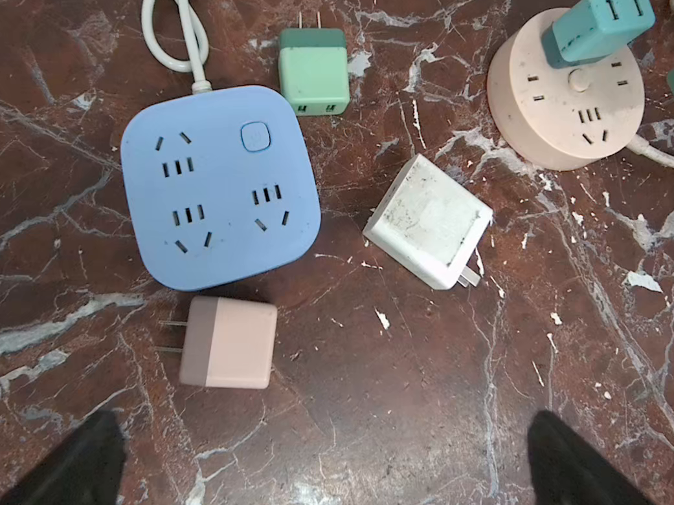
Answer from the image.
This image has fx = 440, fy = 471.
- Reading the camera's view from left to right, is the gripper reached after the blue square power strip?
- Yes.
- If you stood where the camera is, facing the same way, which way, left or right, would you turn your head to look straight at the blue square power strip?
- Left.
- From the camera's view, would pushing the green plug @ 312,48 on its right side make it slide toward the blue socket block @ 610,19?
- No.
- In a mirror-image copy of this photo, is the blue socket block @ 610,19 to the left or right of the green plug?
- Left.
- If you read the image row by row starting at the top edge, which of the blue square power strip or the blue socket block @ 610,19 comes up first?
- The blue socket block.
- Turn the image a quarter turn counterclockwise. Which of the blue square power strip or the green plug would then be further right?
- The blue square power strip.
